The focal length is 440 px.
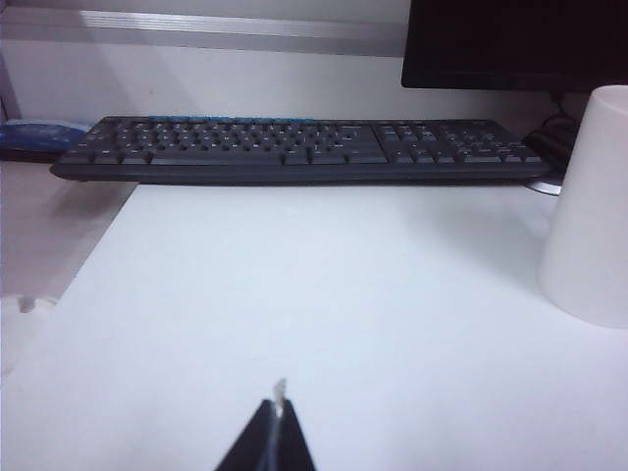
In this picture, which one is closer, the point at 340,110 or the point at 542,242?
the point at 542,242

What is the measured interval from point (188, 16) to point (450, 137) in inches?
13.69

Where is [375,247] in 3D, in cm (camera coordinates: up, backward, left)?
(-0.8, -32.8, -3.9)

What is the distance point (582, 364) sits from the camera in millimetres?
241

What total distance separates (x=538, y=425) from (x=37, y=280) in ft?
1.185

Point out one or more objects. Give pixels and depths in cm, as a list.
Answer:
- cup (591, 210): 24.5 cm
- black keyboard (295, 149): 41.9 cm

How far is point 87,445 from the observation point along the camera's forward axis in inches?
7.45

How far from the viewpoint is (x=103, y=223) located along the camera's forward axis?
0.431 meters

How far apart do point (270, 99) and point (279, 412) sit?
0.546 m

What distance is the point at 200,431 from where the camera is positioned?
0.648 feet

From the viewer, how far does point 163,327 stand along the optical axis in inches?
9.86

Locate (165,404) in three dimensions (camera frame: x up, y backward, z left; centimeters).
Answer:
(-7.8, -20.8, 7.3)

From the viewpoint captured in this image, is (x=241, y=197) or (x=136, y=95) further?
(x=136, y=95)

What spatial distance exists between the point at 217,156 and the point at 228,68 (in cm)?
22.3

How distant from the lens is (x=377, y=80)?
580 mm

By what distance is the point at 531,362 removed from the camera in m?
0.241

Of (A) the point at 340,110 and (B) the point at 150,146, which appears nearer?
(B) the point at 150,146

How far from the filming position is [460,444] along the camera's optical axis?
198 millimetres
